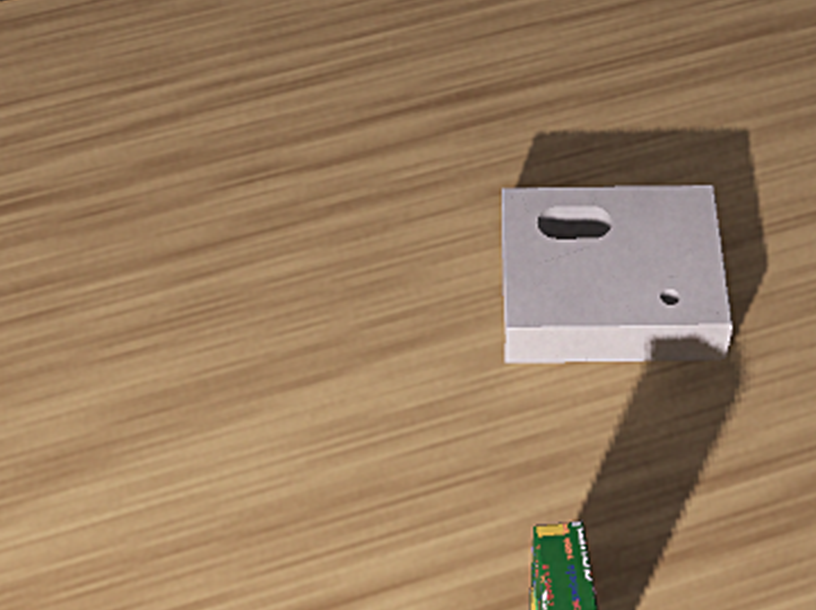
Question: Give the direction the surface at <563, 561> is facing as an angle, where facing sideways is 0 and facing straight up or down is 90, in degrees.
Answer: 90 deg

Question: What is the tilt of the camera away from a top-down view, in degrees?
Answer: 36 deg

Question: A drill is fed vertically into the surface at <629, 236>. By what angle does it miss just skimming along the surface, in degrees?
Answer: 90 deg

